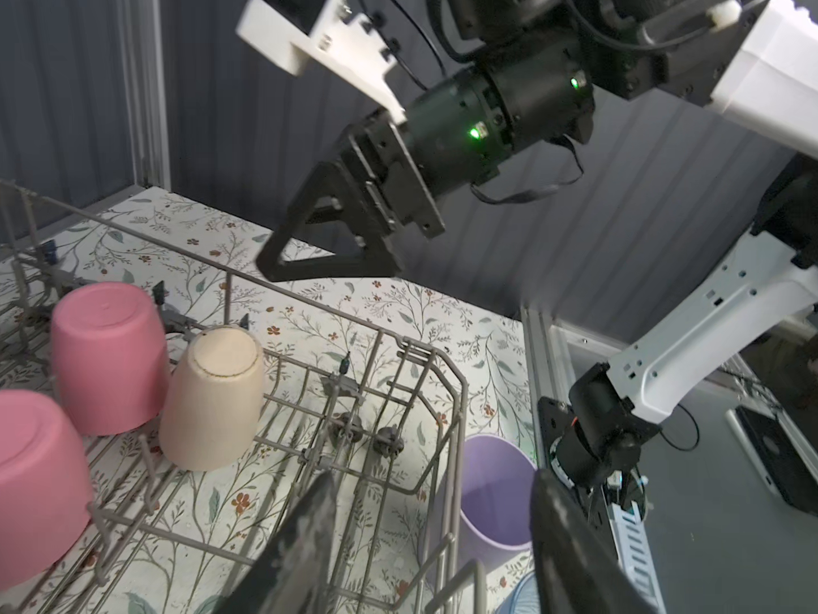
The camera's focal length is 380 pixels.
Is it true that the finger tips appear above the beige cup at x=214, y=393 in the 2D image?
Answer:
no
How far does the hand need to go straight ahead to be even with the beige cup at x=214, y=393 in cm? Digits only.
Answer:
15.7
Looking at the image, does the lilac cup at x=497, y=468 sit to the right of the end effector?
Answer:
yes
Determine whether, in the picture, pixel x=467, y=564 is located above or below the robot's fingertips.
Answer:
below
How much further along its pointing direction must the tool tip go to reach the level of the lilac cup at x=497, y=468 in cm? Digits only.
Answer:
18.0
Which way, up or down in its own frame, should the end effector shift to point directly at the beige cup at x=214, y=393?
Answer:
down
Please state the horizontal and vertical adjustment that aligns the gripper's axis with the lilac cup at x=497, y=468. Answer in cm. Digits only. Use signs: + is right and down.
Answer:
[6.4, 22.3]
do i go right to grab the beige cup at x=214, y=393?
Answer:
no
